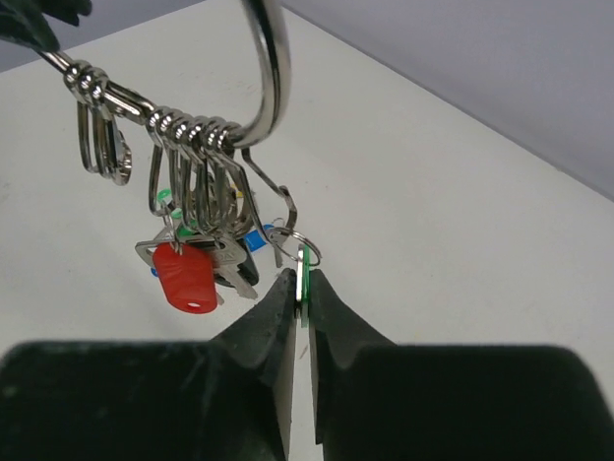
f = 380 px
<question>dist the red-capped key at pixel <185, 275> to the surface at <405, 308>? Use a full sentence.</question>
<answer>distance from the red-capped key at pixel <185, 275> to the surface at <405, 308> is roughly 31.8 centimetres</answer>
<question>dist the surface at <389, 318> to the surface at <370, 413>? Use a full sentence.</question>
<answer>distance from the surface at <389, 318> to the surface at <370, 413> is roughly 38.8 centimetres</answer>
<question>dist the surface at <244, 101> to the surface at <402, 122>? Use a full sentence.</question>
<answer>distance from the surface at <244, 101> to the surface at <402, 122> is roughly 24.6 centimetres</answer>
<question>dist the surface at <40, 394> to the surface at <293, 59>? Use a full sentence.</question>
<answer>distance from the surface at <40, 394> to the surface at <293, 59> is roughly 70.3 centimetres</answer>
